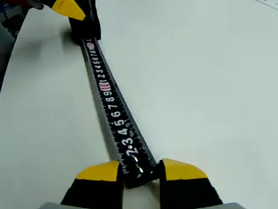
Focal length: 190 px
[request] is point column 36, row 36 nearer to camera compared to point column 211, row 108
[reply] no
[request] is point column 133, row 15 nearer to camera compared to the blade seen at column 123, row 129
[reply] no
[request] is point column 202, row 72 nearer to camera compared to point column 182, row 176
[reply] no
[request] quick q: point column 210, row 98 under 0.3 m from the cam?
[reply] yes
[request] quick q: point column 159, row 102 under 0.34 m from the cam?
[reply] yes
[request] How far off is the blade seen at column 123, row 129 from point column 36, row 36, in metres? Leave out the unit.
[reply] 0.314
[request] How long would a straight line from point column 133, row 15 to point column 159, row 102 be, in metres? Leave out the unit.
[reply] 0.228
